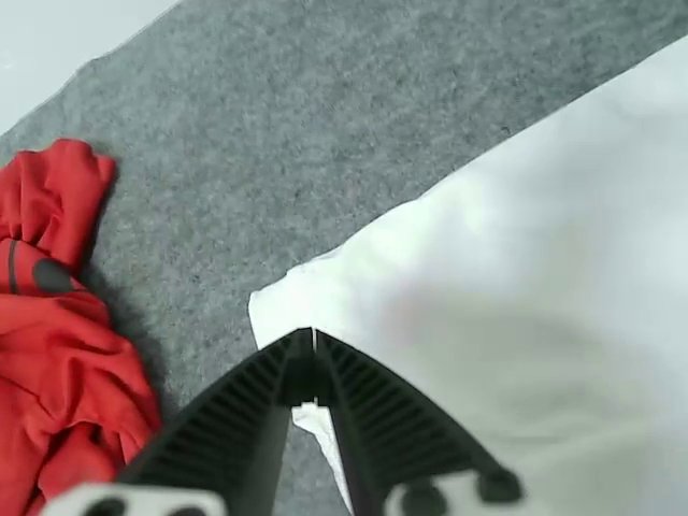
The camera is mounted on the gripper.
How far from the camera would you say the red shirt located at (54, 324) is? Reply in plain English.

The red shirt located at (54, 324) lies at roughly 24.4cm from the camera.

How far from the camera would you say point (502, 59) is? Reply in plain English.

Point (502, 59) lies at roughly 23.7cm from the camera.

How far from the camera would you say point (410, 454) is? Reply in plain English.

Point (410, 454) lies at roughly 8.5cm from the camera.

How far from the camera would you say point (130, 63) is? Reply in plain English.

Point (130, 63) lies at roughly 36.3cm from the camera.

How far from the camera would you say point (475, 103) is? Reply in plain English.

Point (475, 103) lies at roughly 23.4cm from the camera.

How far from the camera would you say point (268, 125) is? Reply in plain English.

Point (268, 125) lies at roughly 28.3cm from the camera.

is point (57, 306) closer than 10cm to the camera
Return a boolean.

false

